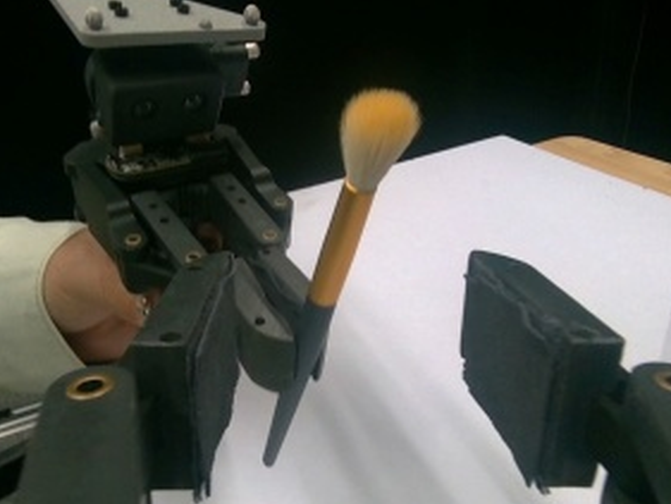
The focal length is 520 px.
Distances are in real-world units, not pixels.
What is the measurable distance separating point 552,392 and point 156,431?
57 mm

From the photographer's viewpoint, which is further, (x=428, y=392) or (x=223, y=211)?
(x=428, y=392)

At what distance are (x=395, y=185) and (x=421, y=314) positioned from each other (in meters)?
0.226

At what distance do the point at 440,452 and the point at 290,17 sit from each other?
0.818 meters

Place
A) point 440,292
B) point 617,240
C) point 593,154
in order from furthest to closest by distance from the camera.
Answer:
point 593,154
point 617,240
point 440,292

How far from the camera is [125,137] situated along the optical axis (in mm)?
196

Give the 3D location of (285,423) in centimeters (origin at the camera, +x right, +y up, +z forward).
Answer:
(-1.6, -5.5, 16.6)

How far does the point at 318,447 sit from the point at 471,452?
75mm

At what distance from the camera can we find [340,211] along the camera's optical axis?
0.347ft

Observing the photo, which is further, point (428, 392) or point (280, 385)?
point (428, 392)

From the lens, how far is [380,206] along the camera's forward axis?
511 mm

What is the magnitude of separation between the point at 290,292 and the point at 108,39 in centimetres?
10.4

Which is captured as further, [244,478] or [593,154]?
[593,154]

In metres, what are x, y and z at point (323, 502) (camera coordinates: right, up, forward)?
(-0.006, -0.116, 0.237)

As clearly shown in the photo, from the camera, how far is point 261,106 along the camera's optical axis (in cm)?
91.4

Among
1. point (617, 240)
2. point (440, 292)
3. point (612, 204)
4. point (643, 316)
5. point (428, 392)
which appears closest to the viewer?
point (428, 392)

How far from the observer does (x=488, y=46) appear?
45.03 inches

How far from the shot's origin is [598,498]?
0.227m

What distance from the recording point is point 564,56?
1280 millimetres

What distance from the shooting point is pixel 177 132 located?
20.9 centimetres

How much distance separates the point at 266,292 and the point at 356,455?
132mm

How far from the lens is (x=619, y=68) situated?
1.351m

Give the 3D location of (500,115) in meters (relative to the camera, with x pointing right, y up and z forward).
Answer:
(0.383, 0.318, 1.241)
